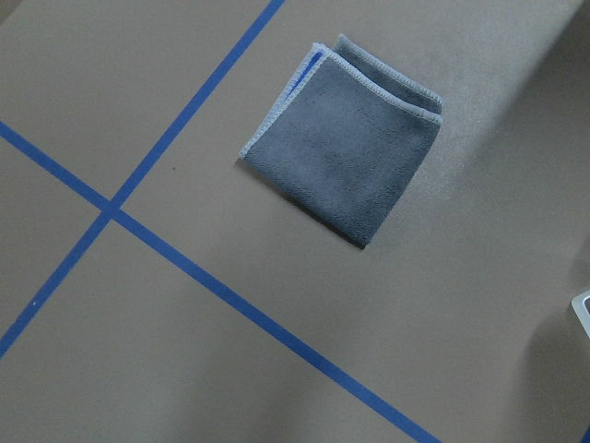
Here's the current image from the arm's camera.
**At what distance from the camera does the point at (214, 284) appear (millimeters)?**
334 millimeters

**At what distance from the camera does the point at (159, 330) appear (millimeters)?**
329 millimeters

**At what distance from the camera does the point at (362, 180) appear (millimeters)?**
337 millimeters

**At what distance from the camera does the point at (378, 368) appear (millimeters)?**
323 millimeters

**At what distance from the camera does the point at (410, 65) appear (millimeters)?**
362 millimeters

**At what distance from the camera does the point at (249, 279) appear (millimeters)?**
335 millimeters

